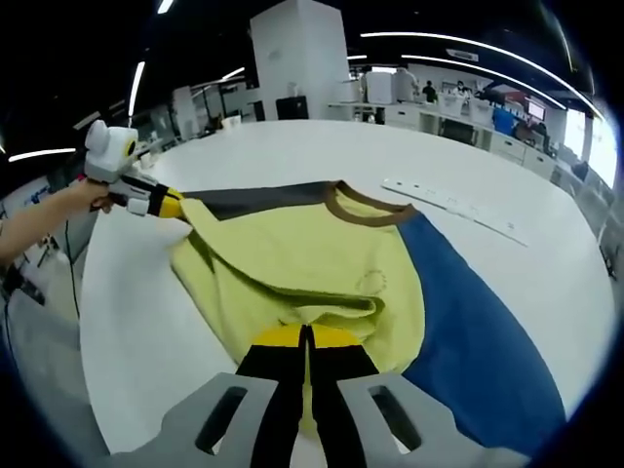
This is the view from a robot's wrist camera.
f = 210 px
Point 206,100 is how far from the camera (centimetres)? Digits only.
445.0
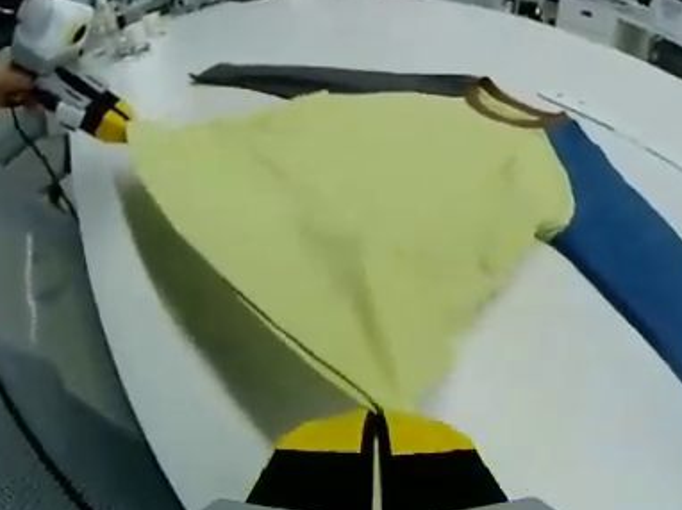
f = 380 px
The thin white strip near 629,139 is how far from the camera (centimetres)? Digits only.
35.9
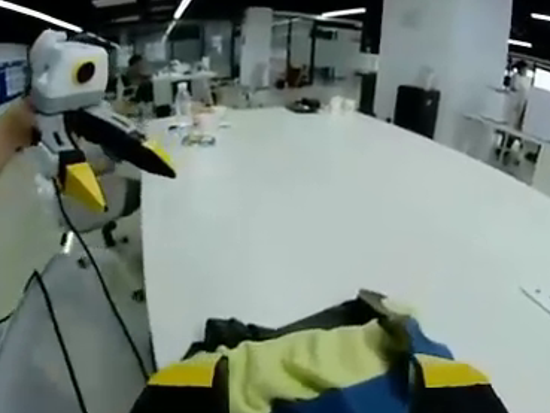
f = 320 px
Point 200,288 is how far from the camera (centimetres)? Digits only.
45.9
